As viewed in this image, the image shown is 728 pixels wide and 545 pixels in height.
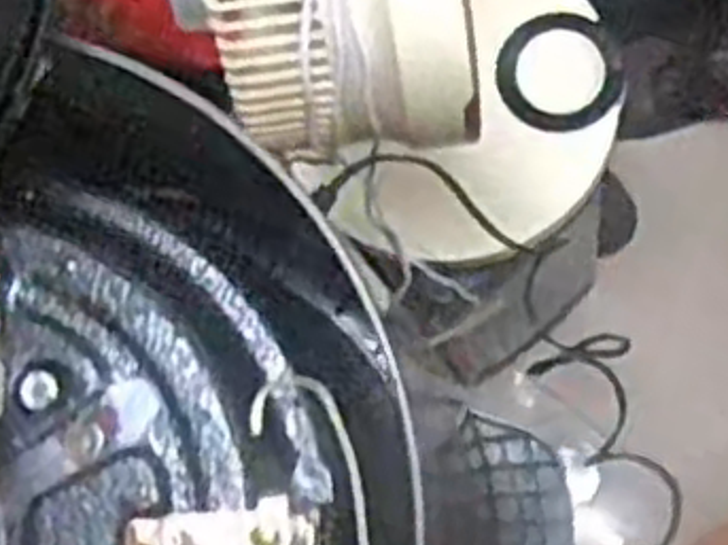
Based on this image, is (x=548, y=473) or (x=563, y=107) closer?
(x=548, y=473)

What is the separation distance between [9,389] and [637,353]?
4.059ft

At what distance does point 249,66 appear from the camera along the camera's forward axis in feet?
2.13

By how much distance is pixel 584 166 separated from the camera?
3.246ft

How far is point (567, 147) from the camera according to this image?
985 mm

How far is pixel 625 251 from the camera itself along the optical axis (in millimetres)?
1487

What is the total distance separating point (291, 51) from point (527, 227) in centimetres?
39.0

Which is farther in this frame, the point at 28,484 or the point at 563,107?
the point at 563,107

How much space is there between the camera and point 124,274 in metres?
0.36

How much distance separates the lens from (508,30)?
1.03 meters

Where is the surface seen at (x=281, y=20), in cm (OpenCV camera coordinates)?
(-3.8, -11.9, 62.9)

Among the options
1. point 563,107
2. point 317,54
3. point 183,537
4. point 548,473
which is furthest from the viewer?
point 563,107

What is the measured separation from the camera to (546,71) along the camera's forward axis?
0.99 metres

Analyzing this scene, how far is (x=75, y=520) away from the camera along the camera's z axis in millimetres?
349

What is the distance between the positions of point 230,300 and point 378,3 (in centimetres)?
28.6

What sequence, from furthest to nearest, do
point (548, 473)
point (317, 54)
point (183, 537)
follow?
point (317, 54) → point (548, 473) → point (183, 537)

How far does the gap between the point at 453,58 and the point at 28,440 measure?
0.34 m

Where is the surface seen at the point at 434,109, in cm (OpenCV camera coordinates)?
(3.6, -8.2, 65.9)

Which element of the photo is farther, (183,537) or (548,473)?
(548,473)

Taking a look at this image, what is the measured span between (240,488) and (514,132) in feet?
2.21

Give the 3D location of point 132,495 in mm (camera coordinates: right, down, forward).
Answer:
(-58, 57, 346)

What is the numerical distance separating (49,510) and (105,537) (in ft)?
0.06

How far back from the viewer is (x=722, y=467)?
1.53 meters
